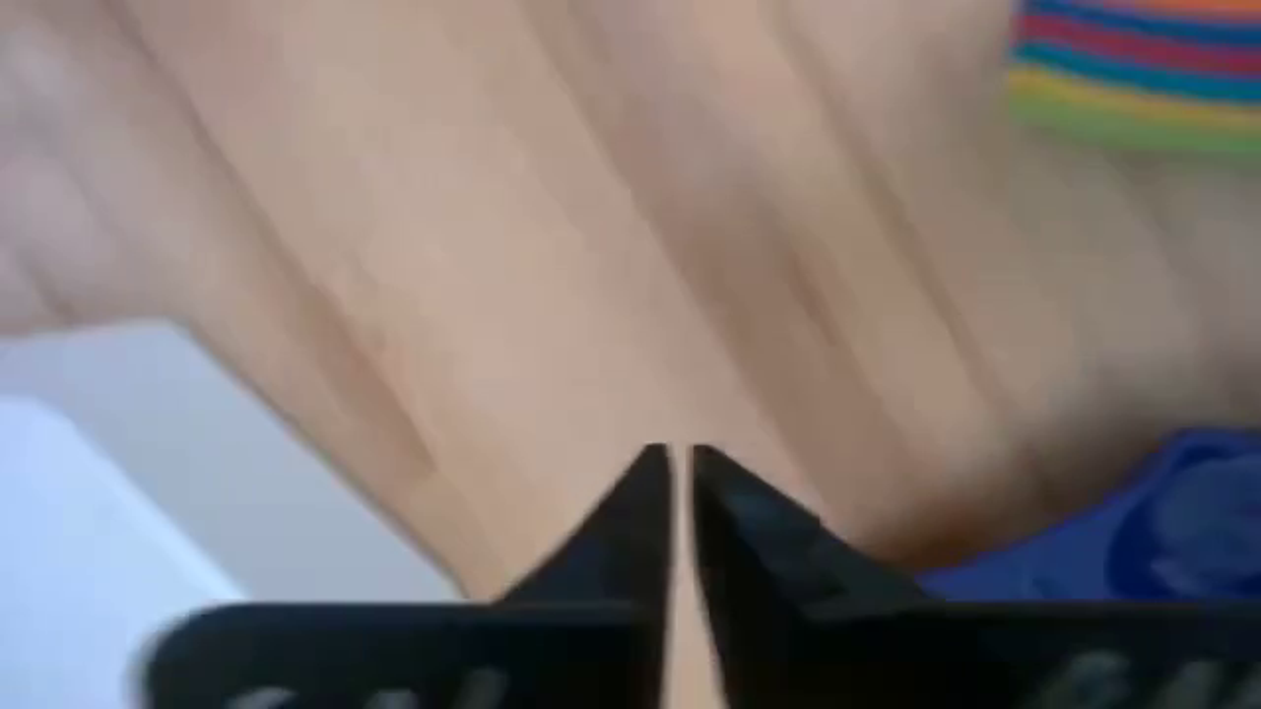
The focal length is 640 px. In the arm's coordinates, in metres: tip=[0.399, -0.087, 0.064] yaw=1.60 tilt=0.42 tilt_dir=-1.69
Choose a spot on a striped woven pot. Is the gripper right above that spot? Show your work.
Striped woven pot: at (1141, 71)
Spot straight below the gripper: (764, 365)
Error right in the image ≈ 0.065 m
Error up in the image ≈ 0.065 m
Image right, in the arm's axes = (cos(yaw), sin(yaw)) = (cos(1.60), sin(1.60)) = (-0.029, 1.000)
Image up, in the arm's axes = (-sin(yaw), cos(yaw)) = (-1.000, -0.029)
Move = error right × image right + error up × image up = 0.065 × (-0.029, 1.000) + 0.065 × (-1.000, -0.029) = (-0.067, 0.063) m
Target = tip + move = (0.399, -0.087) + (-0.067, 0.063) = (0.332, -0.024) m
Distance to move = √((-0.067)² + 0.063²) = 0.092 m
Lined up (within 0.02 m)? 0.092 ≥ 0.02, so no
